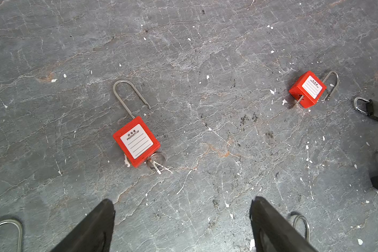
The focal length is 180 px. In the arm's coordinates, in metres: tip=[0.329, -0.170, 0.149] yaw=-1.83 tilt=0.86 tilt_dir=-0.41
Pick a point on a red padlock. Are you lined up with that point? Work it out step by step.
Red padlock: at (136, 141)
Spot straight below the gripper: (162, 197)
Gap right in the image ≈ -0.034 m
Gap up in the image ≈ 0.059 m
Image right, in the arm's axes = (cos(yaw), sin(yaw)) = (cos(-1.83), sin(-1.83)) = (-0.256, -0.967)
Image up, in the arm's axes = (-sin(yaw), cos(yaw)) = (0.967, -0.256)
Move = gap right * image right + gap up * image up = -0.034 * (-0.256, -0.967) + 0.059 * (0.967, -0.256) = (0.066, 0.018) m
New position = tip + move = (0.329, -0.170) + (0.066, 0.018) = (0.395, -0.152) m
Distance to move = sqrt(0.066^2 + 0.018^2) = 0.068 m
Lined up (within 0.02 m)? 0.068 >= 0.02, so no
